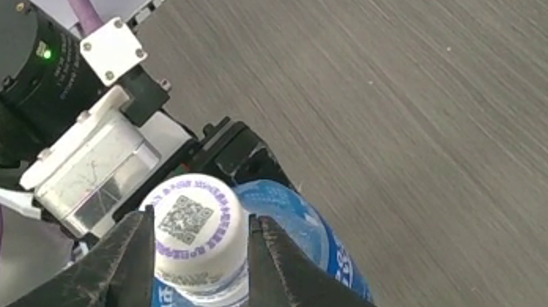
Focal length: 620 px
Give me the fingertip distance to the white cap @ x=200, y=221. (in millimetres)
around 11 mm
